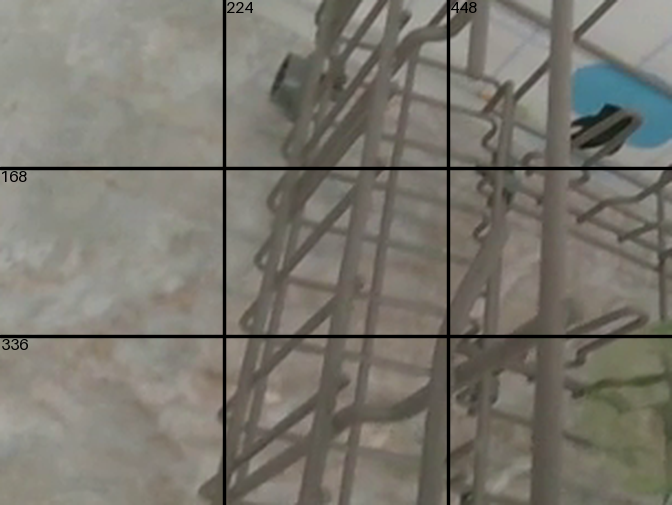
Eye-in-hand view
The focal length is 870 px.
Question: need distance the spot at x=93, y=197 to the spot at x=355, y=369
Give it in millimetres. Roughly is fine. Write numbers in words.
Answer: one hundred thirty-eight millimetres

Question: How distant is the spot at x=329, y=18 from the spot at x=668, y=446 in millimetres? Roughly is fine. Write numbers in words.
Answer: two hundred thirty-seven millimetres

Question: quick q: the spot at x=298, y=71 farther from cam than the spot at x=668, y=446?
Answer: yes

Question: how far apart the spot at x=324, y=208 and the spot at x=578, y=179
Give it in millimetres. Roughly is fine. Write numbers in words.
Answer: one hundred sixty-nine millimetres

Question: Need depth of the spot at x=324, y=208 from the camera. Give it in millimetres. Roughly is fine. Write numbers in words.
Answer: four hundred thirty-five millimetres

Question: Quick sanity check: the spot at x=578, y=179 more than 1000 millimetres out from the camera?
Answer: no

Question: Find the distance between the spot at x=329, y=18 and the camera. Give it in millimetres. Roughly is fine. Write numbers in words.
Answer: three hundred eighty millimetres

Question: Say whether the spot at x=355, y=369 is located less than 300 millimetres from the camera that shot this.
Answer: no

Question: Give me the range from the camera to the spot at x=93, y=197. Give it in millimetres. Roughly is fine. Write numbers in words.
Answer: three hundred ninety millimetres

